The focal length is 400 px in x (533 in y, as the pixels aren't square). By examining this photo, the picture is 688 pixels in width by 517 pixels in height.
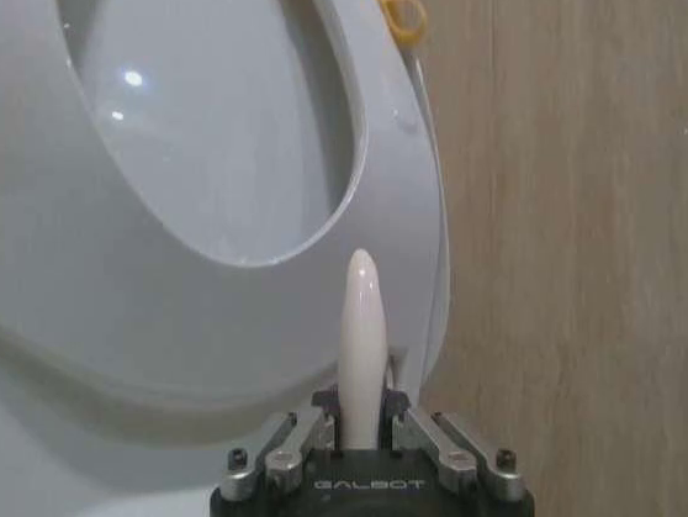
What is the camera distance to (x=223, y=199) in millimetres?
313

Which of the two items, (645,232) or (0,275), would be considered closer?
(0,275)

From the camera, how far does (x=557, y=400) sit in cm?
52.8

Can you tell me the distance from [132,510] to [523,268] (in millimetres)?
548

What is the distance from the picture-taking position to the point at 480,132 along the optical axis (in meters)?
0.694

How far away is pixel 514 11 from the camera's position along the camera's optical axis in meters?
0.685

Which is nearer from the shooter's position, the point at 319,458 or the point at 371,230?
the point at 319,458

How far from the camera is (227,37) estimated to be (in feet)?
1.148

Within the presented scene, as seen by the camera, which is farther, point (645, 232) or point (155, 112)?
point (645, 232)

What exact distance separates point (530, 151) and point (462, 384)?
0.294 m

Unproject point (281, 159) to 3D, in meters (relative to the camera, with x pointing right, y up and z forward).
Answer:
(-0.055, 0.065, 0.352)

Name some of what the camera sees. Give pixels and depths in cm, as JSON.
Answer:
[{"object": "seat", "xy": [132, 333], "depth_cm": 21.8}]

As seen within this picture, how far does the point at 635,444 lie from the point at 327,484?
0.494 m

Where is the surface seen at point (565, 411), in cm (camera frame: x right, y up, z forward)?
(29.2, -15.1, 51.8)

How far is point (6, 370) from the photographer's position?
19.2 cm

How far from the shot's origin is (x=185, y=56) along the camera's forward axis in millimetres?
321

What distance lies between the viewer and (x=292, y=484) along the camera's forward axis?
11.5 centimetres

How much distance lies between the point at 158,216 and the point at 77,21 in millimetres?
141
